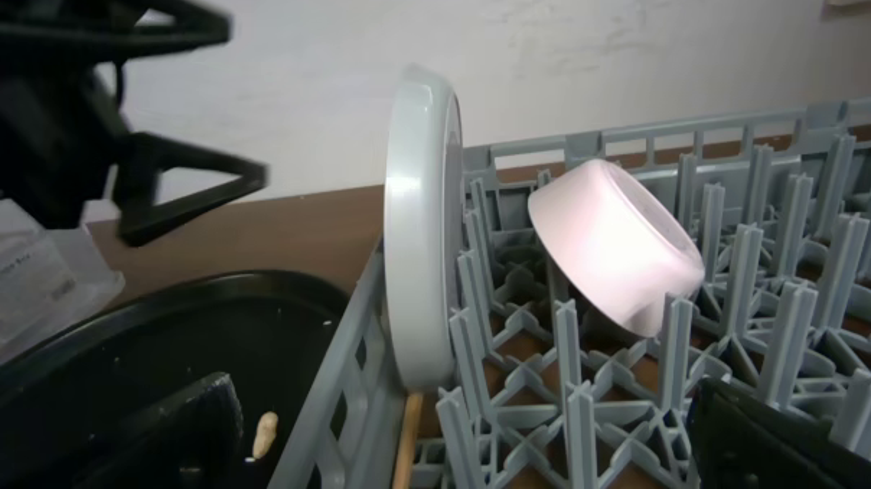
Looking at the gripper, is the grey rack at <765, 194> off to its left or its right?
Right
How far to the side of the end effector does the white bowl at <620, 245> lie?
Right by 88 mm
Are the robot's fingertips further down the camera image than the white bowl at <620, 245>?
Yes
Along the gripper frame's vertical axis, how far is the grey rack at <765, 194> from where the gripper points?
Down by 60 mm
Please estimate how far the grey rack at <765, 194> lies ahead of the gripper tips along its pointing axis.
About 284 mm
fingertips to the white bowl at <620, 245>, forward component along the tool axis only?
About 157 mm
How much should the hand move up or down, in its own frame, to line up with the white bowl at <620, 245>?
Down by 43 mm
